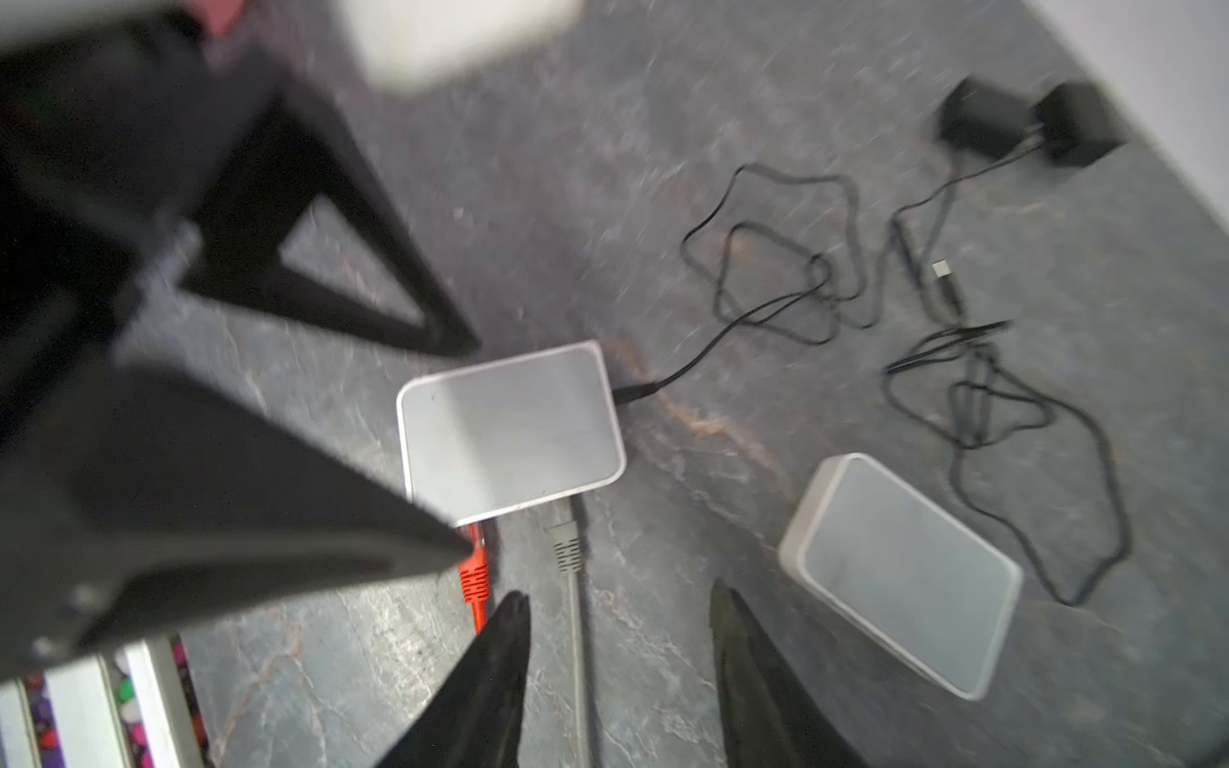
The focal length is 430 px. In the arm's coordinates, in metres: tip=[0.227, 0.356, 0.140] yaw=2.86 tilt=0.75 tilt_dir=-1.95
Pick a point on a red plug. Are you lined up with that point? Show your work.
Red plug: pixel (475, 580)
Going straight down, the gripper lands at: (593, 550)
Error right in the image ≈ -0.057 m
Error up in the image ≈ -0.011 m
Image right, in the arm's axes = (cos(yaw), sin(yaw)) = (cos(2.86), sin(2.86)) = (-0.961, 0.278)
Image up, in the arm's axes = (-sin(yaw), cos(yaw)) = (-0.278, -0.961)
Move = error right × image right + error up × image up = -0.057 × (-0.961, 0.278) + (-0.011) × (-0.278, -0.961) = (0.058, -0.005) m
Goal = tip + move = (0.227, 0.356) + (0.058, -0.005) = (0.285, 0.351) m
Distance to move = √(0.058² + (-0.005)²) = 0.058 m
Lined up (within 0.02 m)? 0.058 ≥ 0.02, so no
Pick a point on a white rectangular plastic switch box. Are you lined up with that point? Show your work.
White rectangular plastic switch box: pixel (877, 550)
Going straight down, the gripper lands at: (593, 550)
Error right in the image ≈ 0.142 m
Error up in the image ≈ -0.001 m
Image right, in the arm's axes = (cos(yaw), sin(yaw)) = (cos(2.86), sin(2.86)) = (-0.961, 0.278)
Image up, in the arm's axes = (-sin(yaw), cos(yaw)) = (-0.278, -0.961)
Move = error right × image right + error up × image up = 0.142 × (-0.961, 0.278) + (-0.001) × (-0.278, -0.961) = (-0.136, 0.040) m
Goal = tip + move = (0.227, 0.356) + (-0.136, 0.040) = (0.091, 0.396) m
Distance to move = √((-0.136)² + 0.040²) = 0.142 m
Lined up (within 0.02 m)? 0.142 ≥ 0.02, so no
